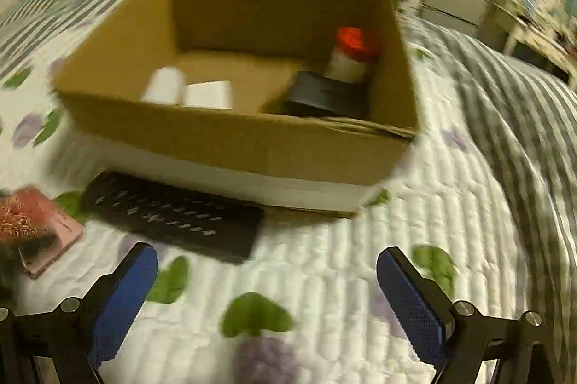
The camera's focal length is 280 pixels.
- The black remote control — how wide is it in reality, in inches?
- 1.7 inches wide.
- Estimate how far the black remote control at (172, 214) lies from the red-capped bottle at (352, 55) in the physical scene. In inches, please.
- 7.3 inches or so.
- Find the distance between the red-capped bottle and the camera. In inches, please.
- Depth: 8.4 inches.
